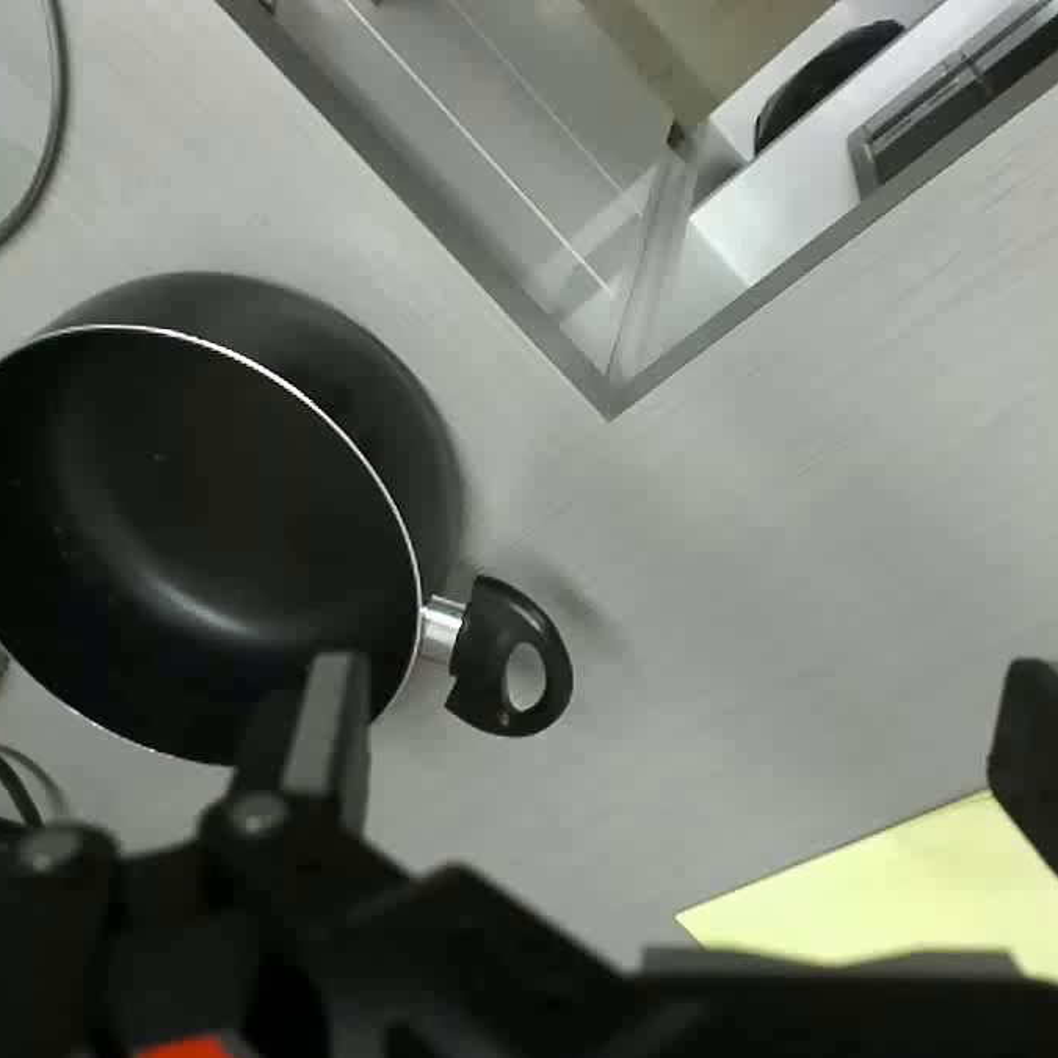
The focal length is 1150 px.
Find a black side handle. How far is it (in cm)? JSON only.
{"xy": [503, 621], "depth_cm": 50.1}
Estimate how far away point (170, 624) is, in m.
0.649
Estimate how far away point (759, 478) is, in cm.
55.9
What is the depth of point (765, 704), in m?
0.630
